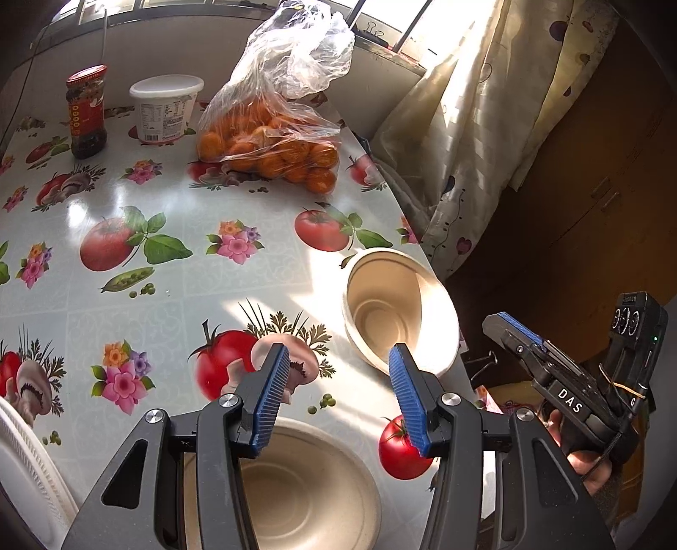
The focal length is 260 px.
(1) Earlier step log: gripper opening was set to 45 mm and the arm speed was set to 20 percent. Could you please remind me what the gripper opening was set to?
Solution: 45 mm
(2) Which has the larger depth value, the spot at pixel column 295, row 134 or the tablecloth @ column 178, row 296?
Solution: The spot at pixel column 295, row 134.
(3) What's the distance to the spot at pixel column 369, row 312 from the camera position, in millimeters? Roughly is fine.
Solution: 260 mm.
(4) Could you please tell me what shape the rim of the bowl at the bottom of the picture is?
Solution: The rim of the bowl is round.
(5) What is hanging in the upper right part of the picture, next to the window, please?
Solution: It is a light-coloured curtain with a pattern on it.
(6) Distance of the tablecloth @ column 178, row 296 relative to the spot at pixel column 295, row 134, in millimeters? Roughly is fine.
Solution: 236 mm.
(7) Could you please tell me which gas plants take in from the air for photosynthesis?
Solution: Carbon dioxide
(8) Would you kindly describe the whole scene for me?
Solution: A table with a printed cover of vegetables and flowers stands by a bright window, holding beige bowls, a jar, a white tub and a plastic bag of orange fruit. Dark gripper jaws with blue pads reach in from the bottom, and a hand holds another black device on the right.
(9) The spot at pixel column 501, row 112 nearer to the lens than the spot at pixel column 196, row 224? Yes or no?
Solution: No.
